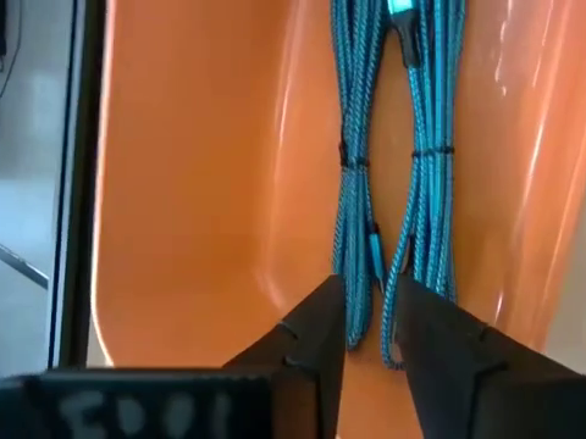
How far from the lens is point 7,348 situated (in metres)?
2.40

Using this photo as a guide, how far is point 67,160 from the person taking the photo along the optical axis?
270 mm

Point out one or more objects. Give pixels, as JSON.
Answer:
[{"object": "teal braided USB cable", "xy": [431, 173]}]

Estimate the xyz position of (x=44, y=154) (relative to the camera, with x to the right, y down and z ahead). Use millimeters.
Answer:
(-1198, -316, 2034)

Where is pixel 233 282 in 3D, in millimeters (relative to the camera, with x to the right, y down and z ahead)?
(-28, 30, 194)

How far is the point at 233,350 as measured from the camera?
0.560ft

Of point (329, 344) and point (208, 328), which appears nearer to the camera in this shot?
point (329, 344)

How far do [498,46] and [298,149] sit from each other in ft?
0.30

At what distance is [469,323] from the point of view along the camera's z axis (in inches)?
2.81

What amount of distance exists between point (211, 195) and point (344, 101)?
0.07 meters

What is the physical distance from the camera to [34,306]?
2.20m

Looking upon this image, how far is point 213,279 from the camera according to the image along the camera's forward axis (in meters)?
0.19

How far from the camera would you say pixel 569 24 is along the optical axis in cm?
12.3

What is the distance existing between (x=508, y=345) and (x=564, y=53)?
112 millimetres

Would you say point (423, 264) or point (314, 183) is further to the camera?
point (314, 183)

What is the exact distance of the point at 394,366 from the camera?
0.15 m

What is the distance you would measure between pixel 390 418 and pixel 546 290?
0.237ft

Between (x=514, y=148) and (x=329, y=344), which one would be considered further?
(x=514, y=148)
